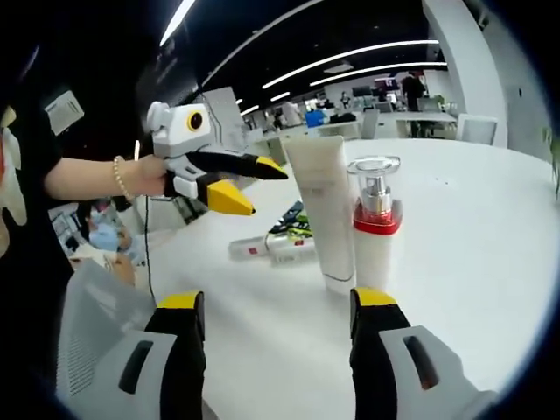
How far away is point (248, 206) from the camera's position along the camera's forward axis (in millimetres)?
176

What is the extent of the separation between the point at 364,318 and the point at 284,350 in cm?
15.2

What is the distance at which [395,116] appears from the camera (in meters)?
1.934

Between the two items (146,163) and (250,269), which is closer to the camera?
(146,163)

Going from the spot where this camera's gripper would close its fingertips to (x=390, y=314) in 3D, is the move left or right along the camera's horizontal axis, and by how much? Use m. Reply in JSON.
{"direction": "right", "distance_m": 0.042}

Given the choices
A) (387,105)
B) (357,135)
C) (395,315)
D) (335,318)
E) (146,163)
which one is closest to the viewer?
(395,315)

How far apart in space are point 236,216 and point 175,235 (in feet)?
0.822

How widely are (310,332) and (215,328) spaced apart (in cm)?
13.5

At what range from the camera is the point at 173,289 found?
32.3 cm

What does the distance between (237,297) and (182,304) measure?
0.202 meters

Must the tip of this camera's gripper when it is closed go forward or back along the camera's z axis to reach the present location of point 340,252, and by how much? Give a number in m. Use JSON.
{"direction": "forward", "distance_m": 0.051}

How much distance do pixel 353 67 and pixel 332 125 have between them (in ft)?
11.763

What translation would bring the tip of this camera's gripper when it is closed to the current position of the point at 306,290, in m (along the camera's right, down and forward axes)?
(0.030, 0.056, 0.112)

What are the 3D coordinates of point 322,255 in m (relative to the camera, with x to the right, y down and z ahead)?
(0.050, 0.048, 0.198)

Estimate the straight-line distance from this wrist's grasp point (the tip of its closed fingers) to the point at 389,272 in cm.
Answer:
8.7

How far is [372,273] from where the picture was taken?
0.472ft

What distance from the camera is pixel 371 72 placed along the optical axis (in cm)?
370.4

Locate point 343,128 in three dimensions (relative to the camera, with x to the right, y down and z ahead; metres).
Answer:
(0.995, -1.254, 2.467)

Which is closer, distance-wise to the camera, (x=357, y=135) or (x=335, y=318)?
(x=335, y=318)

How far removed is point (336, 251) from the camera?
18.1cm

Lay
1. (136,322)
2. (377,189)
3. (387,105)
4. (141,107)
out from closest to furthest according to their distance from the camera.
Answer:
(377,189)
(136,322)
(141,107)
(387,105)

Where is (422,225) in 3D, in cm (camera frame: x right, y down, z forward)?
(25.7, 2.5, 25.5)

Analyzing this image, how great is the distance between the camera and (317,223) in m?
0.180

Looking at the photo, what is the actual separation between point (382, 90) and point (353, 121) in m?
2.895

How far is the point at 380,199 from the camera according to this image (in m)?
0.117

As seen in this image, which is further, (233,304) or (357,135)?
(357,135)

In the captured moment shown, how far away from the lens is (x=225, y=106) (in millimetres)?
4078
